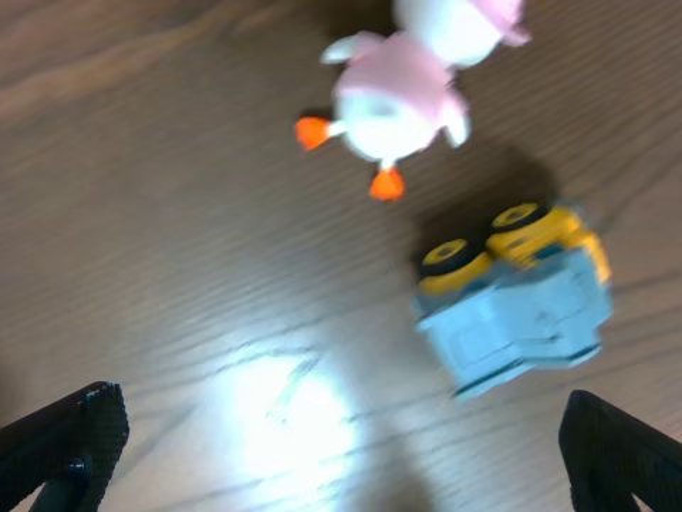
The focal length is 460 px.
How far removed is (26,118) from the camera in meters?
0.237

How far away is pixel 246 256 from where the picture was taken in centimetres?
26.0

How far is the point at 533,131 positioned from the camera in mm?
256

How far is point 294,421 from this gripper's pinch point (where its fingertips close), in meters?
0.202

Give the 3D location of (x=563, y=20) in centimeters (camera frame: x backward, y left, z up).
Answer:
(-24.5, -11.9, 12.5)

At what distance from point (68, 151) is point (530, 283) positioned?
0.240m

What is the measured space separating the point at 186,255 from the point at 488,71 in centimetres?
19.3

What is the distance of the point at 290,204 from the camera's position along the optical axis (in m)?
0.255

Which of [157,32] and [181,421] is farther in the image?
[181,421]

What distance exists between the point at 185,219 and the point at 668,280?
0.946 feet

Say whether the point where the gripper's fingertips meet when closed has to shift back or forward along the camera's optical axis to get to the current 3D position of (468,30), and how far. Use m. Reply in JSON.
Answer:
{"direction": "forward", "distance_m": 0.101}

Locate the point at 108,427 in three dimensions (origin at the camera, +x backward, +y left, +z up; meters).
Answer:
(-0.092, 0.047, -0.035)

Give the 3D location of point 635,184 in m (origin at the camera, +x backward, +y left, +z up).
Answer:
(-0.266, -0.170, 0.041)

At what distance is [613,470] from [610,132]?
0.235 m

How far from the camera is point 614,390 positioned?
294mm

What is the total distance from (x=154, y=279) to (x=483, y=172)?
195 mm

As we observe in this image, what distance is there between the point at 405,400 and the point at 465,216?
0.386ft

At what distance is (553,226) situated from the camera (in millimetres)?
224

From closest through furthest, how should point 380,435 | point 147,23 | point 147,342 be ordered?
1. point 147,23
2. point 147,342
3. point 380,435

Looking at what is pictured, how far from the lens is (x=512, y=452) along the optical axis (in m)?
0.299

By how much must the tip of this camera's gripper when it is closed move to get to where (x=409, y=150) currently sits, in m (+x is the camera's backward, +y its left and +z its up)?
(-0.125, -0.034, 0.085)

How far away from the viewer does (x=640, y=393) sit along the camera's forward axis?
29.5 cm

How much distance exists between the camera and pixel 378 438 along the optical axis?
0.290 m

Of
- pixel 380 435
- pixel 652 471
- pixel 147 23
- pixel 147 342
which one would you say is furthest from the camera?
pixel 380 435

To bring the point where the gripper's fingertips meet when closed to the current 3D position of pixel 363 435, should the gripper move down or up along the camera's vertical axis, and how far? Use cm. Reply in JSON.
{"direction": "down", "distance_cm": 7.8}

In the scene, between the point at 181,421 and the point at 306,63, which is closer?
the point at 306,63

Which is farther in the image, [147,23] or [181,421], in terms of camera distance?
[181,421]
